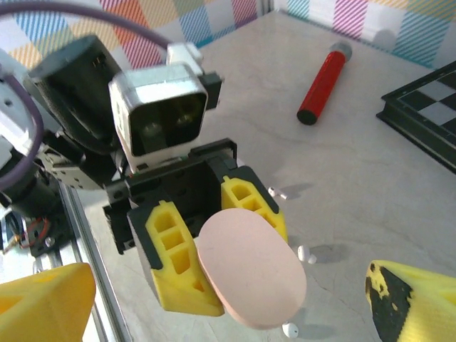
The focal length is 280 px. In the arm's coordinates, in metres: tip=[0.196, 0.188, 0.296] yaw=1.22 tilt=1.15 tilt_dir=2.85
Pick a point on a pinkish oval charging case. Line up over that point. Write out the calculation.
Pinkish oval charging case: pixel (250, 266)
Going straight down, the gripper lands at: (240, 304)
Gap right in the image ≈ 0.005 m
Gap up in the image ≈ 0.017 m
Image right, in the arm's axes = (cos(yaw), sin(yaw)) = (cos(1.22), sin(1.22)) = (0.344, 0.939)
Image up, in the arm's axes = (-sin(yaw), cos(yaw)) = (-0.939, 0.344)
Move = gap right × image right + gap up × image up = 0.005 × (0.344, 0.939) + 0.017 × (-0.939, 0.344) = (-0.014, 0.011) m
New position = tip + move = (0.196, 0.188) + (-0.014, 0.011) = (0.182, 0.199) m
Distance to move = √((-0.014)² + 0.011²) = 0.018 m
Lined up before the move (within 0.02 m)? 0.018 < 0.02, so yes
